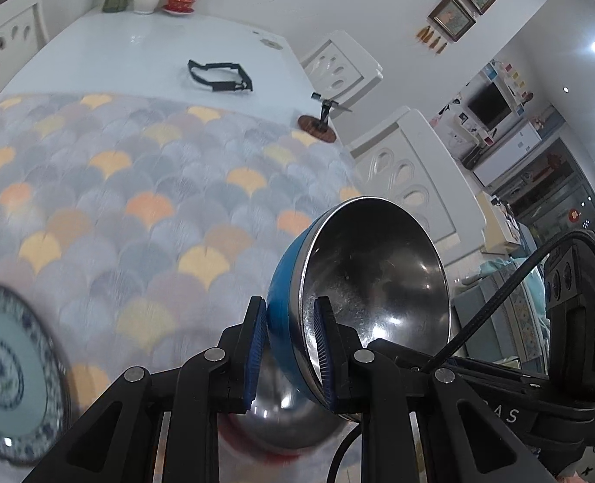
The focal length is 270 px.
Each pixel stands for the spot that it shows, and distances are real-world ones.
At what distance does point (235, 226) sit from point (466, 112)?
4327mm

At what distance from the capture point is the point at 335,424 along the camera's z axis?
18.4cm

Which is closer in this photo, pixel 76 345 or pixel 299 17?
pixel 76 345

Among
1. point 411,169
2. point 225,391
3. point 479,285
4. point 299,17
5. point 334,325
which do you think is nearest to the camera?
point 225,391

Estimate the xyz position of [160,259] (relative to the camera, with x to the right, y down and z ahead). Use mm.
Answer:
(-142, 20, 251)

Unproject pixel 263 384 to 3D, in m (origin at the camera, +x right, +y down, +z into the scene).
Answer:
(-0.024, 0.104, 0.172)

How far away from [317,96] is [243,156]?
0.872 feet

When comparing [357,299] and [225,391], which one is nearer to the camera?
[225,391]

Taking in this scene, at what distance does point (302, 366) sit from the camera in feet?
0.34

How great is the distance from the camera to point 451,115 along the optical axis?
3.12 metres

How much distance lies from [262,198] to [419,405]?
12.78 inches

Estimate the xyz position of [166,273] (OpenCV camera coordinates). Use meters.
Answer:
(-0.134, 0.033, 0.248)

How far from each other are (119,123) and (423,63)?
1401 mm

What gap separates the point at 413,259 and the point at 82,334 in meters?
0.29

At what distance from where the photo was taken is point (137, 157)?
0.29 m

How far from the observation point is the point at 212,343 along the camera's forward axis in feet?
0.78

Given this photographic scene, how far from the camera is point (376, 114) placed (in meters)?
1.33

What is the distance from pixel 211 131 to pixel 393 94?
48.91 inches

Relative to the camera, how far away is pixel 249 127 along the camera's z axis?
41.6 centimetres

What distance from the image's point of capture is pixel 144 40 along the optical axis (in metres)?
0.44

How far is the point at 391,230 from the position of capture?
0.547ft

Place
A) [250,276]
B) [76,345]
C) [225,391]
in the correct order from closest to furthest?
[225,391], [76,345], [250,276]
